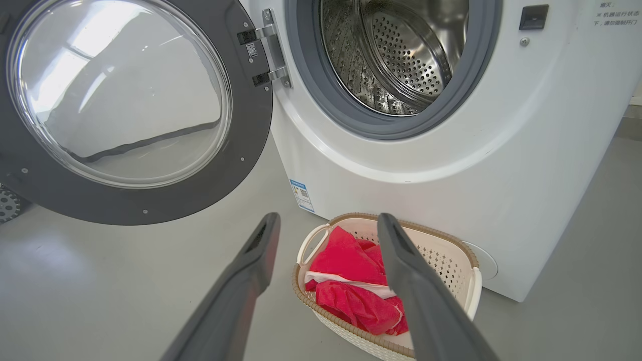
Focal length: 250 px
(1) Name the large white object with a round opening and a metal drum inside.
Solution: A washing machine
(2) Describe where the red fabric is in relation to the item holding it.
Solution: The red fabric is in the basket.
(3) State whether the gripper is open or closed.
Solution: The gripper is open.
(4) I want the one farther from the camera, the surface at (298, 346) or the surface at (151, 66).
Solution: surface at (298, 346)
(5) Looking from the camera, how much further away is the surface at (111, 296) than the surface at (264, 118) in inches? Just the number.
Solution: 7.1
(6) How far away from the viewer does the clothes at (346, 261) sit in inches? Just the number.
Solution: 18.0
